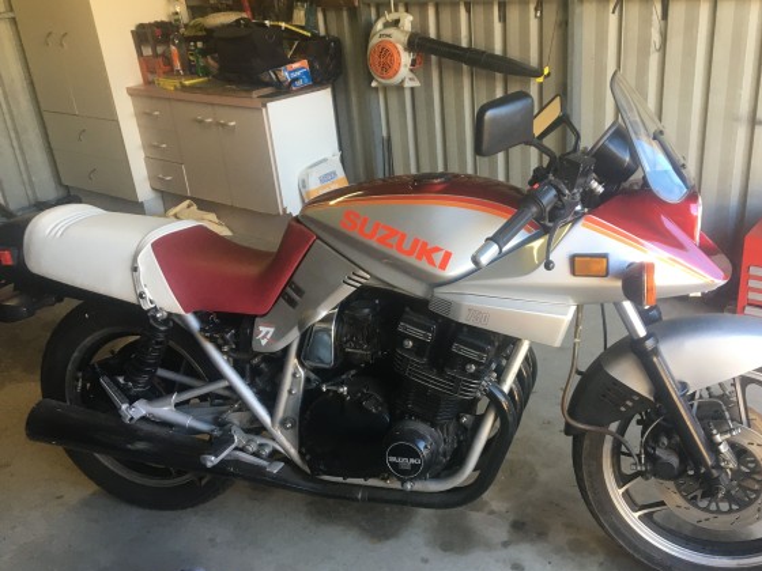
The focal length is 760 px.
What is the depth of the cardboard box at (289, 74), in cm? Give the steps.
Edges: (271, 77), (309, 64)
Real size ≈ 20.2 cm
Size in pixels = √((309 − 271)² + (77 − 64)²) = 40 px
Distance = focal length × real size ÷ size in pixels = 760 × 20.2 ÷ 40 = 383.8 cm
